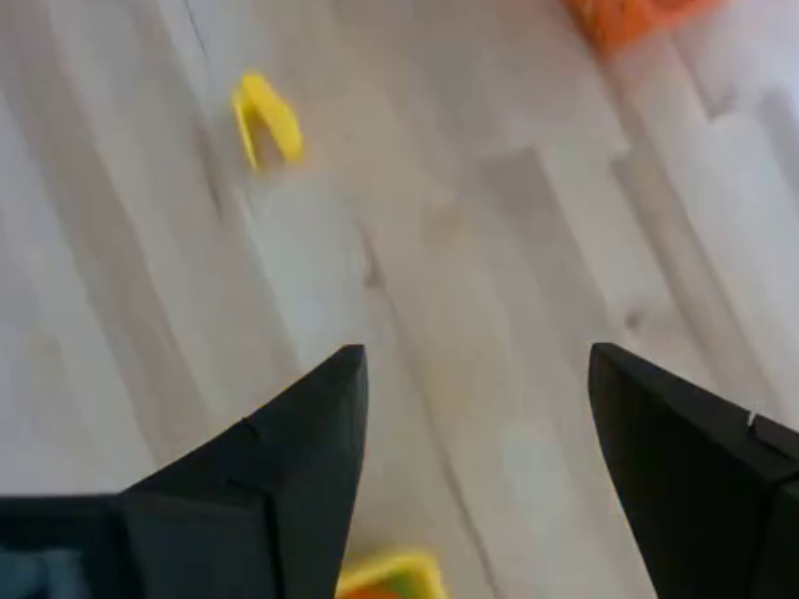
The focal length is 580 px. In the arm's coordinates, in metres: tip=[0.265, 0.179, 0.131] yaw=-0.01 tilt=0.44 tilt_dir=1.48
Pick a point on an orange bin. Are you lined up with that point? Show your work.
Orange bin: at (623, 7)
Going straight down, the gripper lands at: (446, 349)
Error right in the picture ≈ 0.071 m
Error up in the picture ≈ 0.141 m
Picture right, in the arm's axes = (cos(yaw), sin(yaw)) = (cos(-0.01), sin(-0.01)) = (1.000, -0.010)
Picture up, in the arm's axes = (-sin(yaw), cos(yaw)) = (0.010, 1.000)
Move = error right × picture right + error up × picture up = 0.071 × (1.000, -0.010) + 0.141 × (0.010, 1.000) = (0.072, 0.140) m
Goal = tip + move = (0.265, 0.179) + (0.072, 0.140) = (0.337, 0.319) m
Distance to move = √(0.072² + 0.140²) = 0.157 m
Lined up (within 0.02 m)? 0.157 ≥ 0.02, so no
